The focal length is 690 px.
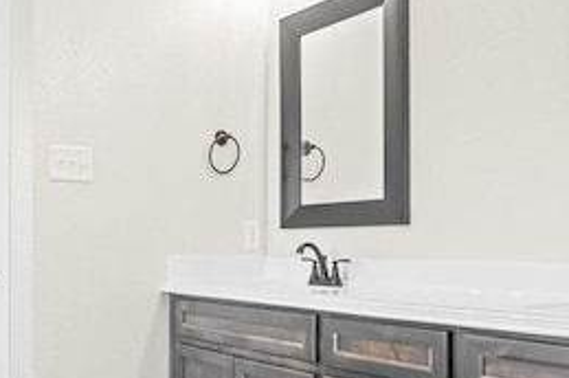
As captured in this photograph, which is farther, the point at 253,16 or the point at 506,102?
the point at 253,16

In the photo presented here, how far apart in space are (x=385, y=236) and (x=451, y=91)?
1.78 feet

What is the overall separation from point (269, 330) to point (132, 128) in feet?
3.20

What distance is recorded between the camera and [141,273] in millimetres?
2658

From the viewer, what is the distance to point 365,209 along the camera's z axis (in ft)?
8.82

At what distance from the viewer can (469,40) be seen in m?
2.43

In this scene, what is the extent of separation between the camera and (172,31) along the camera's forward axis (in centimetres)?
284

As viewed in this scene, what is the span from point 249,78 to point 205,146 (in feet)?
1.28

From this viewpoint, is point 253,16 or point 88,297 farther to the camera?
point 253,16

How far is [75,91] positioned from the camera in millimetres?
2519

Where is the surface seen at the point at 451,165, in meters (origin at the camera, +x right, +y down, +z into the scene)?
(0.52, -0.07, 2.45)

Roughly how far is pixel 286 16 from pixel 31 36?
1.13 m

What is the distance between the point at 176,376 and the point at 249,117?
1164mm

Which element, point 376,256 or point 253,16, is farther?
point 253,16

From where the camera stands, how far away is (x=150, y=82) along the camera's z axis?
2747mm

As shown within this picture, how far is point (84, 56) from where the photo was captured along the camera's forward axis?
2.56 metres

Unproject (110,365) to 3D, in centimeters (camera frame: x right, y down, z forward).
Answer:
(-67, 69, 254)

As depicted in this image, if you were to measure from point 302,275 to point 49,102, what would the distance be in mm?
1239

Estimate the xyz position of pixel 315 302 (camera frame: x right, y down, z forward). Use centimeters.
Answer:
(8, 35, 214)

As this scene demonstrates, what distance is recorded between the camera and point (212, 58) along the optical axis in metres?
2.96

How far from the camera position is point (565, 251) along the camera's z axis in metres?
2.15
